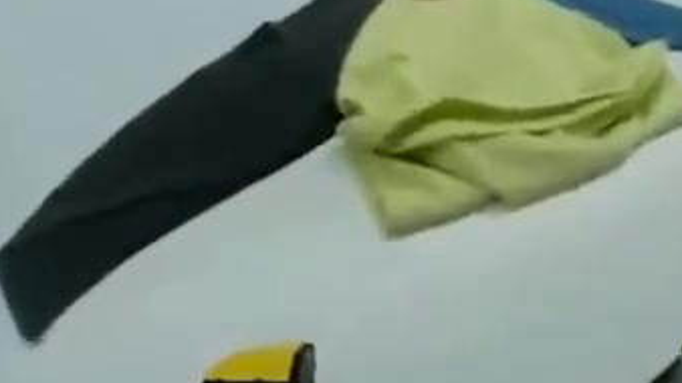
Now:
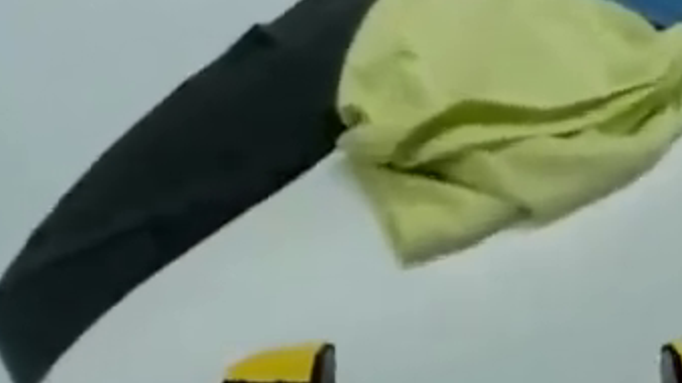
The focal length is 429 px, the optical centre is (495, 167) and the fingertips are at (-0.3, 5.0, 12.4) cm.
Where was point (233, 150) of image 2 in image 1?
[242, 131]
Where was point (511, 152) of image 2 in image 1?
[487, 145]
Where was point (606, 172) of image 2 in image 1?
[572, 168]
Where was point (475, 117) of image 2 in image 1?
[457, 114]
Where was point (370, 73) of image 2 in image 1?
[367, 72]
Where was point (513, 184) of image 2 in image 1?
[488, 173]
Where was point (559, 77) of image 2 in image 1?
[536, 84]
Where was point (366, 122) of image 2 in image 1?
[362, 114]
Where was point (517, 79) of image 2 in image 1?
[498, 84]
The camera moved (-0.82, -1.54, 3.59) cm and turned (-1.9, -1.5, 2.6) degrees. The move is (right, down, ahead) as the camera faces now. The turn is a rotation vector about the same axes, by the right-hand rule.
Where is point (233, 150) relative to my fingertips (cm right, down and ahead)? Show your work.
Match in image 1: (242, 131)
Lens distortion: large, but it mostly cancels out here
Corrected for the turn = (242, 131) rotated by (1.9, 1.5, -2.6) degrees = (255, 128)
Shift in x = 255 - 233 = 22 px
Pixels from centre = 255 - 495 = -240 px
Depth = (focal length * move right - pixels from centre * move ahead) / shift = (429 * (-0.82) - (-240) * 3.59) / 22 = (-351.78 - (-861.6)) / 22 = 509.82 / 22 = 23.2 cm
Right of the camera: about -16.4 cm
Down from the camera: about -1.1 cm
From the fingertips = (right, down, depth) - fingertips = (-16.4, -1.1, 23.2) - (-0.3, 5.0, 12.4) = (-16.1, -6.1, 10.8) cm
Would the fingertips close on that exact spot? no
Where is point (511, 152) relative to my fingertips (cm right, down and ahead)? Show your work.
Match in image 1: (487, 145)
Lens distortion: small
Corrected for the turn = (487, 145) rotated by (1.9, 1.5, -2.6) degrees = (497, 131)
Shift in y = 131 - 152 = -21 px
Pixels from centre = 131 - 167 = -36 px
Depth = (focal length * move down - pixels from centre * move ahead) / shift = (429 * (-1.54) - (-36) * 3.59) / (-21) = (-660.66 - (-129.24)) / (-21) = -531.42 / (-21) = 25.3 cm
Right of the camera = (x - centre x) * depth / focal length = (511 - 495) * 25.3 / 429 = 0.9 cm
Down from the camera = (y - centre y) * depth / focal length = (152 - 167) * 25.3 / 429 = -0.9 cm
From the fingertips = (right, down, depth) - fingertips = (0.9, -0.9, 25.3) - (-0.3, 5.0, 12.4) = (1.2, -5.9, 12.9) cm
Would the fingertips close on that exact spot? no
